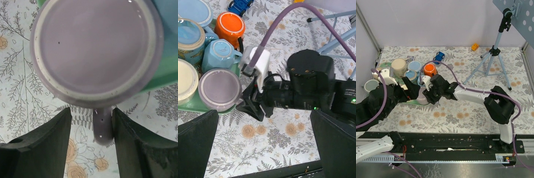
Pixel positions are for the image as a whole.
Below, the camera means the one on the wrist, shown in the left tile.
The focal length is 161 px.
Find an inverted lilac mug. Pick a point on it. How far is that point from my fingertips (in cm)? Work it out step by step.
Where the fingertips would meet: pixel (91, 110), depth: about 14.9 cm
Inverted lilac mug: pixel (96, 48), depth: about 11.9 cm
Ahead = object depth - fingertip depth = 11.9 - 14.9 = -3.0 cm
Right of the fingertips: about 0.4 cm
Down from the fingertips: about -5.0 cm
Total distance = sqrt(ahead^2 + right^2 + down^2) = sqrt((-3.0)^2 + 0.4^2 + (-5.0)^2) = 5.8 cm
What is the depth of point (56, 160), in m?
0.09
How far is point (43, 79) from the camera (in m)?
0.12
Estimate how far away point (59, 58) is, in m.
0.12
